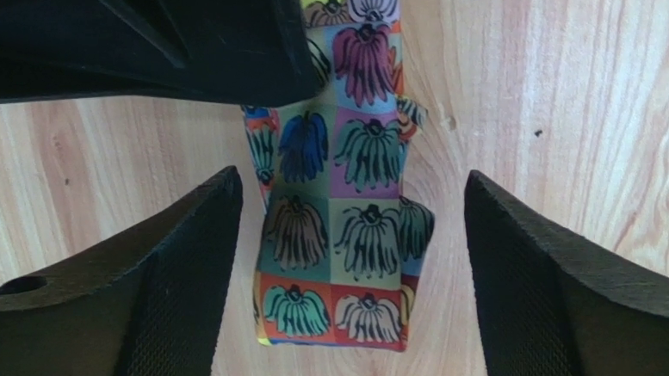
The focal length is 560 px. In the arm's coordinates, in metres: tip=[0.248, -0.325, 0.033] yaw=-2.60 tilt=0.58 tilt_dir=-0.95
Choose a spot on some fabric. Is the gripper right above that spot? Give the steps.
Fabric: at (344, 231)
Spot straight below the gripper: (351, 185)
Offset right in the image ≈ 0.000 m
Offset up in the image ≈ -0.002 m
Image right, in the arm's axes = (cos(yaw), sin(yaw)) = (cos(-2.60), sin(-2.60)) = (-0.857, -0.516)
Image up, in the arm's axes = (-sin(yaw), cos(yaw)) = (0.516, -0.857)
Move = offset right · image right + offset up · image up = 0.000 · (-0.857, -0.516) + (-0.002) · (0.516, -0.857) = (-0.001, 0.002) m
Target = tip + move = (0.248, -0.325) + (-0.001, 0.002) = (0.247, -0.323) m
Distance to move = √((-0.001)² + 0.002²) = 0.002 m
Lined up (within 0.02 m)? 0.002 < 0.02, so yes
